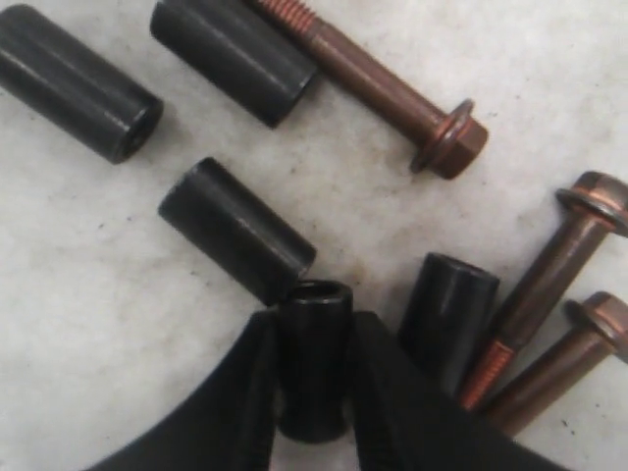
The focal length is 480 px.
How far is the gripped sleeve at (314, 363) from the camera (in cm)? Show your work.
True span: about 3.6 cm
Endpoints: (314, 280), (314, 443)
Apparent span = 443 - 280 = 163 px
Distance from the camera = focal length * true span / apparent span = 480 * 3.6 / 163 = 10.6 cm
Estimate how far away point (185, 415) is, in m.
0.073
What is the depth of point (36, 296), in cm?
11.4
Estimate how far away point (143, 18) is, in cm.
10.9
